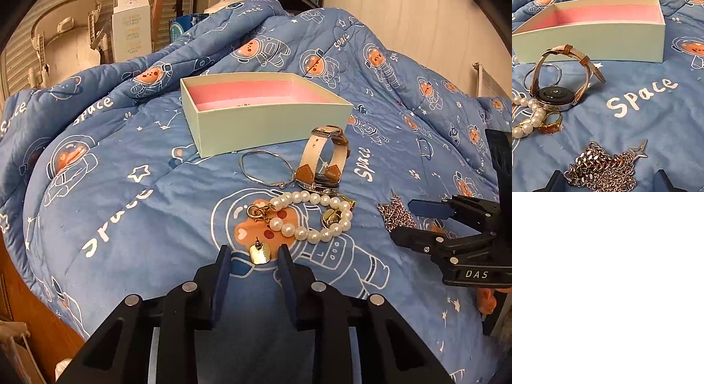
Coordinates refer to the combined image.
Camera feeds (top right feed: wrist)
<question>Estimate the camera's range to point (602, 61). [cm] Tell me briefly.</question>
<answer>Seen from the camera, point (602, 61) lies at a depth of 21.4 cm.</answer>
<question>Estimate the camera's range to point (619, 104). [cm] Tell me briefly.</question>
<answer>Seen from the camera, point (619, 104) lies at a depth of 16.1 cm.</answer>
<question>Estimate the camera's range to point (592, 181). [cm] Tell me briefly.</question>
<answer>Seen from the camera, point (592, 181) lies at a depth of 11.2 cm.</answer>
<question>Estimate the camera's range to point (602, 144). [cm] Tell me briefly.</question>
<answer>Seen from the camera, point (602, 144) lies at a depth of 13.3 cm.</answer>
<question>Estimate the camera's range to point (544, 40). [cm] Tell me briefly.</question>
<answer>Seen from the camera, point (544, 40) lies at a depth of 21.0 cm.</answer>
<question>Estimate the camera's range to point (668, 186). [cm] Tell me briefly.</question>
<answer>Seen from the camera, point (668, 186) lies at a depth of 8.7 cm.</answer>
